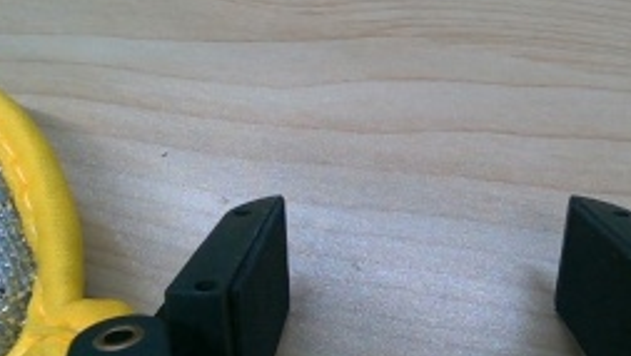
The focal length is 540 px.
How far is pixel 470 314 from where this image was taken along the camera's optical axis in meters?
0.103

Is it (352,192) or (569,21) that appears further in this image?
(569,21)

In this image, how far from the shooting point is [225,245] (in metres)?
0.078

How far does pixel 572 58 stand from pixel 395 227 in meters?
0.069

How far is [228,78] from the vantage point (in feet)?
0.470

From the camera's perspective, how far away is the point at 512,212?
0.114 meters

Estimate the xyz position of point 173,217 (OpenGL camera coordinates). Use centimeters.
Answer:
(-3.0, -0.9, -12.2)

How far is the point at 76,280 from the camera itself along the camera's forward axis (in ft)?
0.316

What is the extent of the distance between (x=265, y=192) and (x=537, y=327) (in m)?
0.064

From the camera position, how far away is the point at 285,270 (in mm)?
94

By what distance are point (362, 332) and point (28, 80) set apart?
10.8cm

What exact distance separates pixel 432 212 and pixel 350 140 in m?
0.027

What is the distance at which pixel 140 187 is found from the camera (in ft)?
0.417

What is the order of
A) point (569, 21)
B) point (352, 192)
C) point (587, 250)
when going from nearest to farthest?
point (587, 250) < point (352, 192) < point (569, 21)

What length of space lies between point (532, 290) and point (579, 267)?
0.078 ft

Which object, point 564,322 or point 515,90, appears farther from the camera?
point 515,90

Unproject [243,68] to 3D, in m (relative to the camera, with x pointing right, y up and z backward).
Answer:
(-0.018, 0.028, -0.145)

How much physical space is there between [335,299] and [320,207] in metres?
0.022

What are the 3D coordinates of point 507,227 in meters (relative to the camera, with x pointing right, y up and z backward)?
(0.041, -0.011, -0.112)

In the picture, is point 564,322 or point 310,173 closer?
point 564,322

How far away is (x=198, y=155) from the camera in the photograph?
0.131 meters

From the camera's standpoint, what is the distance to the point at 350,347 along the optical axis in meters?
0.102

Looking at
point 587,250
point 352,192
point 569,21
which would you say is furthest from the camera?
point 569,21
